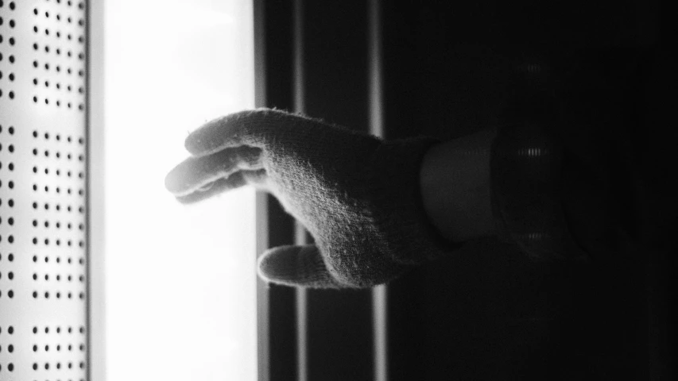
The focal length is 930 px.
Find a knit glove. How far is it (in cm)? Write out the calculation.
Location: (318, 194)
Edge pixels: (189, 137), (447, 249)
Size in the image = √((447 − 189)² + (249 − 137)²) = 281 px
True size ≈ 16.5 cm
Depth = focal length × true size / size in the image = 930 × 16.5 / 281 = 54.6 cm
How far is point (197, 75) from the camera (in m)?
0.635
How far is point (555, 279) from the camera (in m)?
0.592
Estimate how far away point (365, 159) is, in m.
0.538
